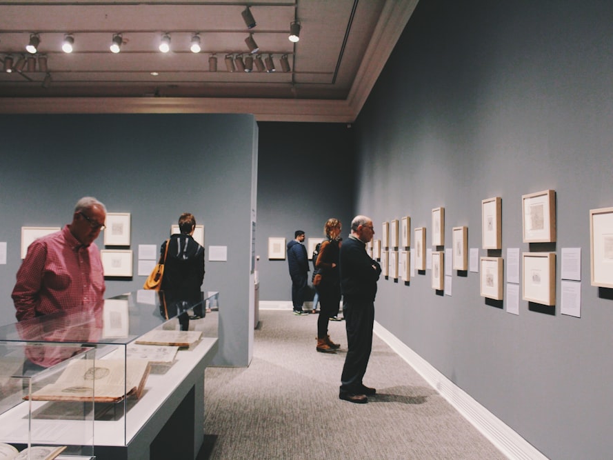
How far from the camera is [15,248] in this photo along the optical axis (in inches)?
233

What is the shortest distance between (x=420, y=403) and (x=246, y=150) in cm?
351

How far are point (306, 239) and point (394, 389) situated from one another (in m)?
6.62

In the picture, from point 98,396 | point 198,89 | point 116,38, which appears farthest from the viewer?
point 198,89

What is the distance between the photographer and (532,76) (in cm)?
307

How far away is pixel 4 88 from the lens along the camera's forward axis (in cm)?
1068

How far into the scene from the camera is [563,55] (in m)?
2.72

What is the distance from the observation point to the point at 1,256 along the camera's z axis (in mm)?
5921

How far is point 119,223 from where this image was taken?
585 centimetres

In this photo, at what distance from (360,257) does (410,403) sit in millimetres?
1443

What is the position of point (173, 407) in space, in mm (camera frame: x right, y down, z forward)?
(-590, 789, 2077)

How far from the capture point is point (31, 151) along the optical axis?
234 inches

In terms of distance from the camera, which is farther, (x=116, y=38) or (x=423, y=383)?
(x=116, y=38)

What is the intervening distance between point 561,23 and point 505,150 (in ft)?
3.10

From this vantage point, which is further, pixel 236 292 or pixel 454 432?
pixel 236 292

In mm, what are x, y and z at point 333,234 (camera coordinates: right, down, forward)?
(339, 52, 5910)

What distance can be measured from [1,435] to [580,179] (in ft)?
9.25

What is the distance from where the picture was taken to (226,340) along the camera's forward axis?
18.6 feet

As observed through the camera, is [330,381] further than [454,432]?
Yes

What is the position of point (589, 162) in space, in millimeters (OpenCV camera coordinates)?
(1512, -360, 2497)

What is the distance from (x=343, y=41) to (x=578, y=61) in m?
5.98

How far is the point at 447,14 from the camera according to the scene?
183 inches

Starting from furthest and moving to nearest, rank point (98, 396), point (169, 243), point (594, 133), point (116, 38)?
point (116, 38) → point (169, 243) → point (594, 133) → point (98, 396)
